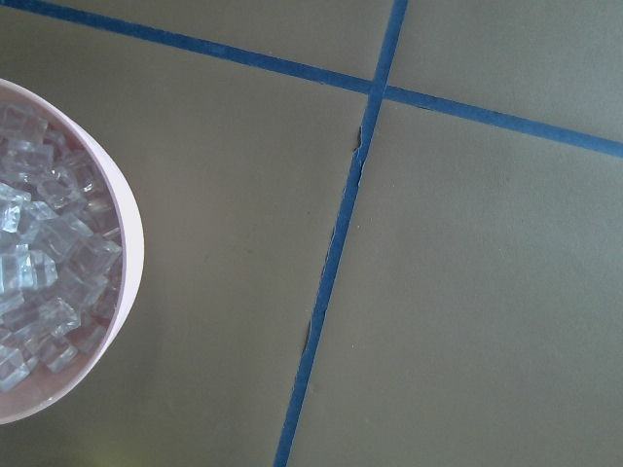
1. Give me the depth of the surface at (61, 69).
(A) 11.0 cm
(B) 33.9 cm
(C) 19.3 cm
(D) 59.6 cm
B
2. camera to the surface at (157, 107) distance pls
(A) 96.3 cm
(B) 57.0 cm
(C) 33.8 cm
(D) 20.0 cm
C
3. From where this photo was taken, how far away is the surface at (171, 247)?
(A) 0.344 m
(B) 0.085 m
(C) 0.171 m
A
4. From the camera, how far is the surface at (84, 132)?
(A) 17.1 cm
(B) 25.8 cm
B
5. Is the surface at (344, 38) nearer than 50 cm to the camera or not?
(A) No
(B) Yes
B
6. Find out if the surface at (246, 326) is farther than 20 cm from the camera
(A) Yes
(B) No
A
